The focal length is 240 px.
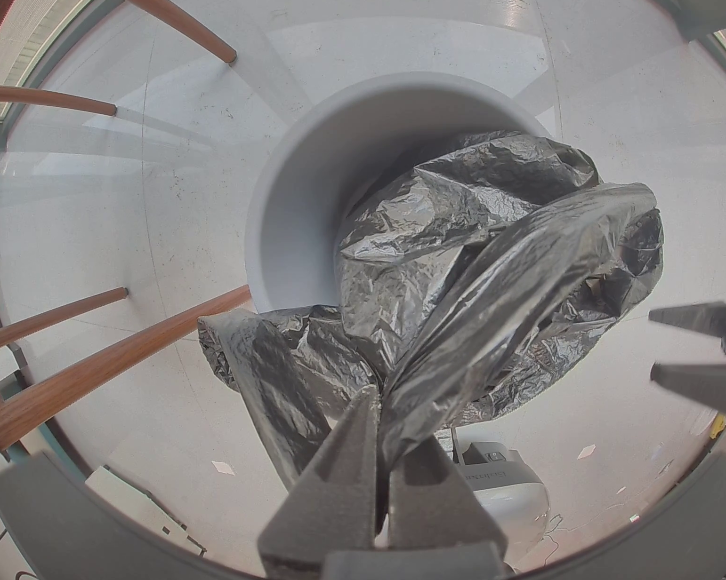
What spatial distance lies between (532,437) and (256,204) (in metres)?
0.77

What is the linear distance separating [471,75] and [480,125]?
30.3 centimetres

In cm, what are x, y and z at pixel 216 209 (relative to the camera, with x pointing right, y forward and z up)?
(-25.8, 37.7, 13.6)

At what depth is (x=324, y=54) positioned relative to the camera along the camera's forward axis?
28.1 centimetres

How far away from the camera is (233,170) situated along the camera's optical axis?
35.3 centimetres

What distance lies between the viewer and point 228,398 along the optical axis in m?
0.52

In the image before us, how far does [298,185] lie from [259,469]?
819mm

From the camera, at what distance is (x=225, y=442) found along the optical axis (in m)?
0.59

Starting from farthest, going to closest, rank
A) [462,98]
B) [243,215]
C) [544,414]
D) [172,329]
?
[544,414] → [243,215] → [172,329] → [462,98]

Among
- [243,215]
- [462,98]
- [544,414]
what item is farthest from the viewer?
[544,414]

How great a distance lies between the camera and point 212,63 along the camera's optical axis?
0.29 meters

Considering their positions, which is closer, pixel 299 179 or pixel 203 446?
pixel 299 179

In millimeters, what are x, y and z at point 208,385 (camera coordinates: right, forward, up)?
(-368, 516, -234)

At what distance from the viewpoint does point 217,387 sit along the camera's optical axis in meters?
0.52

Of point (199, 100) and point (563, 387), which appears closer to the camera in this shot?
point (199, 100)

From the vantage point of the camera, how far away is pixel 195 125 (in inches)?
12.89

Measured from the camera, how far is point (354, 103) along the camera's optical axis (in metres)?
0.11

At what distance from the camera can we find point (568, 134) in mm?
286

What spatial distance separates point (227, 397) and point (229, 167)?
50.1 cm

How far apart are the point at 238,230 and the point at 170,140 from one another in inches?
9.28

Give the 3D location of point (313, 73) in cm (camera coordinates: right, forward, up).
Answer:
(-8.2, 29.3, 33.6)

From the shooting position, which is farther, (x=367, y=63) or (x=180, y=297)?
(x=180, y=297)

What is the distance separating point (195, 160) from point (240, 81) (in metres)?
0.16
